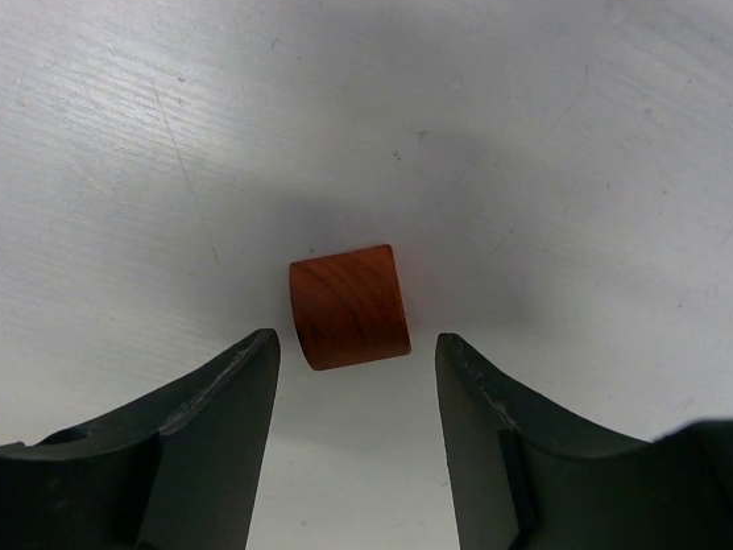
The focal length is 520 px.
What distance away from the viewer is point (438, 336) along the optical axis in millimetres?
153

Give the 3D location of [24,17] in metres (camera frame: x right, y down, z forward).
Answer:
(-0.075, -0.057, 0.115)

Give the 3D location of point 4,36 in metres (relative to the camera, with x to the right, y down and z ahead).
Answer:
(-0.081, -0.053, 0.116)

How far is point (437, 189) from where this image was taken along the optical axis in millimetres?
140

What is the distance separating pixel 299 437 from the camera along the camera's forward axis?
0.184m

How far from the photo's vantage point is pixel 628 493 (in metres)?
0.044

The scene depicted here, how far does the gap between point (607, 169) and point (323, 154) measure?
3.03 inches

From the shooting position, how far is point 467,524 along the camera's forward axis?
0.104m

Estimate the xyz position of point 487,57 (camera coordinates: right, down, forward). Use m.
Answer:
(0.029, -0.052, 0.124)

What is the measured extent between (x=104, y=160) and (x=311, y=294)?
63mm

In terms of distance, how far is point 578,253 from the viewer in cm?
15.2

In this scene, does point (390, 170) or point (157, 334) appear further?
point (157, 334)

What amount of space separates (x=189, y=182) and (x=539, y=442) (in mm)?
107

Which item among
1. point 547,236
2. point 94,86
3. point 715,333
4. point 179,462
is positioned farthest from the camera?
point 715,333

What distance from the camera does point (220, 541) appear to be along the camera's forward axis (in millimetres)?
99

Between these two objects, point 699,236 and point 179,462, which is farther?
point 699,236

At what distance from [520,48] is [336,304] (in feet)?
0.260

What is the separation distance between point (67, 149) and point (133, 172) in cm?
1.6

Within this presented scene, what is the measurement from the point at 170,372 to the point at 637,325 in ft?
0.503

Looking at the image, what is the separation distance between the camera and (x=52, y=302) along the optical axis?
151 millimetres

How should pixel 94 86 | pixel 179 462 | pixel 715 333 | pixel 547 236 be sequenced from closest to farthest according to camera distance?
pixel 179 462 < pixel 94 86 < pixel 547 236 < pixel 715 333

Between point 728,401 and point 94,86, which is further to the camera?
point 728,401

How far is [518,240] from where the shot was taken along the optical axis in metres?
0.149
